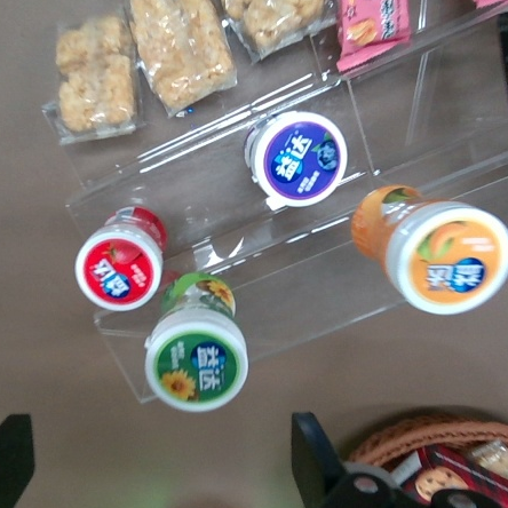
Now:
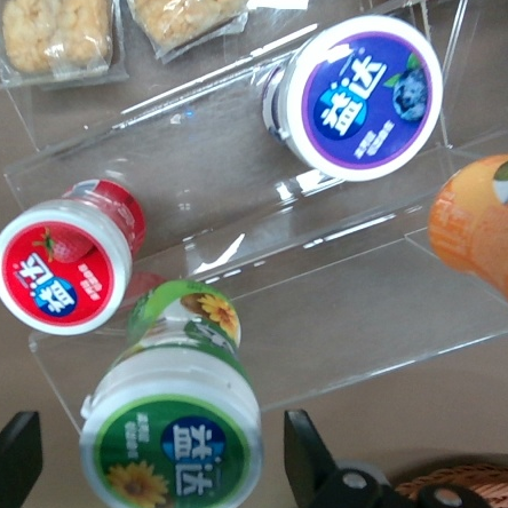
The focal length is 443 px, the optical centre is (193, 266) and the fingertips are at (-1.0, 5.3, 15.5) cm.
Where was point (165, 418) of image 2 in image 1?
[192, 343]
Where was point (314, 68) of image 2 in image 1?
[270, 141]
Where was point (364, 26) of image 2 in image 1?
[297, 118]
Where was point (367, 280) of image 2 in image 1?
[317, 268]
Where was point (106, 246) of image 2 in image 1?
[149, 252]
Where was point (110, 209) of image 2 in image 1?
[145, 228]
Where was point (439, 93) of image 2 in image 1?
[344, 153]
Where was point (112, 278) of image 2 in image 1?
[152, 272]
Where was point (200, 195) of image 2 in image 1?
[204, 214]
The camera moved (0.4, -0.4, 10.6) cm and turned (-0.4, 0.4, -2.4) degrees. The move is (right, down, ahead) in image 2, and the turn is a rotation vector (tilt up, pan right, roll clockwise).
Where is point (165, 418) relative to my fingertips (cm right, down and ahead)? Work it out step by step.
Same point in image 1: (192, 343)
Lens distortion: small
Without the rotation = (192, 343) rotated by (0.4, -0.4, 2.4) degrees = (186, 340)
Parallax in y = 340 - 418 = -78 px
Pixels from centre = 340 - 266 = 74 px
Depth = (focal length · move down - pixels from centre · move ahead) / parallax = (443 · (-0.4) - 74 · 10.6) / (-78) = (-177.2 - 784.4) / (-78) = -961.6 / (-78) = 12.3 cm
Right of the camera = (x - centre x) · depth / focal length = (165 - 193) · 12.3 / 443 = -0.8 cm
Down from the camera = (y - centre y) · depth / focal length = (418 - 266) · 12.3 / 443 = 4.2 cm
Offset = (right, down, depth) - fingertips = (-0.8, 4.2, 12.3) - (-1.0, 5.3, 15.5) = (0.2, -1.1, -3.2) cm
Between the fingers? maybe
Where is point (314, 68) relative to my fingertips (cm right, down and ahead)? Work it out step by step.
Same point in image 1: (270, 141)
Lens distortion: small
Without the rotation = (270, 141) rotated by (0.4, -0.4, 2.4) degrees = (272, 141)
Parallax in y = 141 - 68 = 73 px
Pixels from centre = 141 - 266 = -125 px
Depth = (focal length · move down - pixels from centre · move ahead) / parallax = (443 · (-0.4) - (-125) · 10.6) / 73 = (-177.2 - (-1325)) / 73 = 1147.8 / 73 = 15.7 cm
Right of the camera = (x - centre x) · depth / focal length = (314 - 193) · 15.7 / 443 = 4.3 cm
Down from the camera = (y - centre y) · depth / focal length = (68 - 266) · 15.7 / 443 = -7.0 cm
Offset = (right, down, depth) - fingertips = (4.3, -7.0, 15.7) - (-1.0, 5.3, 15.5) = (5.3, -12.3, 0.2) cm
Between the fingers? no
